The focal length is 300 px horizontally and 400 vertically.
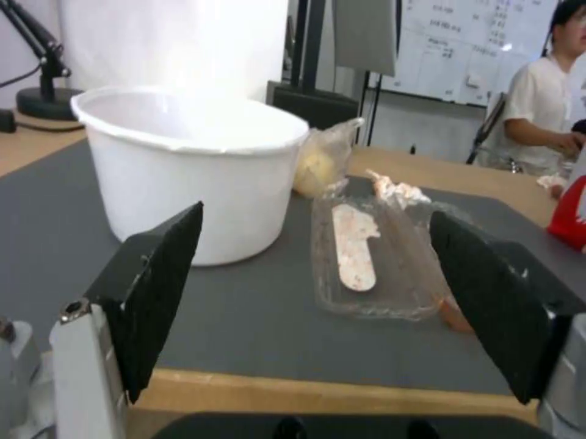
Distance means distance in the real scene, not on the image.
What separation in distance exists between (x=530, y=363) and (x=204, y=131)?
0.39 meters

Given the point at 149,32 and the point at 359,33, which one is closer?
the point at 149,32

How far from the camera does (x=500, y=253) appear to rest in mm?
87

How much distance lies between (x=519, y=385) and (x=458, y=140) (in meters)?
3.64

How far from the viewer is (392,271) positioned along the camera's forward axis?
29.6cm

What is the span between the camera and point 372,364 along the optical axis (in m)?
0.21

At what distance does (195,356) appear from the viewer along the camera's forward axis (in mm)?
191

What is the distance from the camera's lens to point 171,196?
226mm

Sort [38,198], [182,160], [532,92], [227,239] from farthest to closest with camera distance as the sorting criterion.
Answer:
[532,92], [38,198], [227,239], [182,160]

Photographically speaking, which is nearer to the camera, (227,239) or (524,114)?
(227,239)

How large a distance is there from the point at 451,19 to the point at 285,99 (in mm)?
2764

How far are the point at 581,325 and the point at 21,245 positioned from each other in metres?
0.34

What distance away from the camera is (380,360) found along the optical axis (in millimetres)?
213

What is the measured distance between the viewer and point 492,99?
2065mm

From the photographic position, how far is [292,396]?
0.19 m

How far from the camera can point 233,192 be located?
0.769 ft

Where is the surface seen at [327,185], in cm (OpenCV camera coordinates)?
(5.0, -3.9, 42.6)

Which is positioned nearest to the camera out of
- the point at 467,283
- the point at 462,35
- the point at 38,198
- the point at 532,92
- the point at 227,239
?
the point at 467,283

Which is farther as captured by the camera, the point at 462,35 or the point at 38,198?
the point at 462,35

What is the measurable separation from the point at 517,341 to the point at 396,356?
14.7cm

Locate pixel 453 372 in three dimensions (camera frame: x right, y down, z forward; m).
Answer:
(0.118, 0.083, 0.215)

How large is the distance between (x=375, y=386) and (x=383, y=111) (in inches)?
123.51

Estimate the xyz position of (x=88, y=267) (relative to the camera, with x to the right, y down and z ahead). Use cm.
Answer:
(-16.3, 2.8, 23.3)
